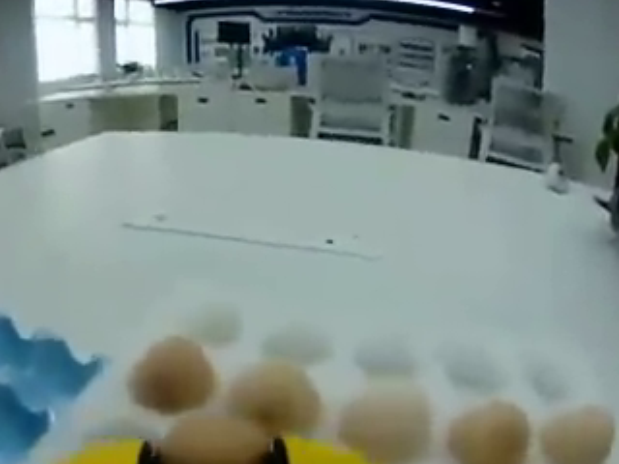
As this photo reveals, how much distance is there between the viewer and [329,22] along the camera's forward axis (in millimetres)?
6304

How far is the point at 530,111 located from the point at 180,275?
8.938 ft

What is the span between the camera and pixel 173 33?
6.018 m

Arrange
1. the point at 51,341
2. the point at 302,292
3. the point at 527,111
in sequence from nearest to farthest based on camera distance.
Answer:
1. the point at 51,341
2. the point at 302,292
3. the point at 527,111

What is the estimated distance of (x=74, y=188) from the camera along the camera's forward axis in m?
0.560

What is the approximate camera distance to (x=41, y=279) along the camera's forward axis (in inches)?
12.23

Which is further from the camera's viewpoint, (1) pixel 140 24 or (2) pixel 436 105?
(1) pixel 140 24

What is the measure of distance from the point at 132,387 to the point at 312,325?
11.5cm

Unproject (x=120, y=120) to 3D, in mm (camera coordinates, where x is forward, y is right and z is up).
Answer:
(3010, -1516, 948)

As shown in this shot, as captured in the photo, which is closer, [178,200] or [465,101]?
[178,200]

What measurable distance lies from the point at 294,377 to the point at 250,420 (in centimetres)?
2.7

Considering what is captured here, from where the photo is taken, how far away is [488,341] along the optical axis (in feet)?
0.827

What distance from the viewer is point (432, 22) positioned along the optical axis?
613.7 cm

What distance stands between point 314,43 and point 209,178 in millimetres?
5166

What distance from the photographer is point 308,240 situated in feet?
1.416

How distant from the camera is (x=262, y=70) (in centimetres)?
260.0

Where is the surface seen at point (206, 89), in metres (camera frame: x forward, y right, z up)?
(2.541, -0.656, 0.961)

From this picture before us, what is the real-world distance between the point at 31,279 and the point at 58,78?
5.688 m

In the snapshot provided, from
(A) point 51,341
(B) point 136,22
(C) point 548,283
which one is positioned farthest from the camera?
(B) point 136,22

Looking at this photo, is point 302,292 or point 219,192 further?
point 219,192

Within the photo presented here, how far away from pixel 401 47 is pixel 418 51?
1.016 feet

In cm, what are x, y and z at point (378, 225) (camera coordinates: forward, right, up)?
(49.1, 8.4, 0.9)

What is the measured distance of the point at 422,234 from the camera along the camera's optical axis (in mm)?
478
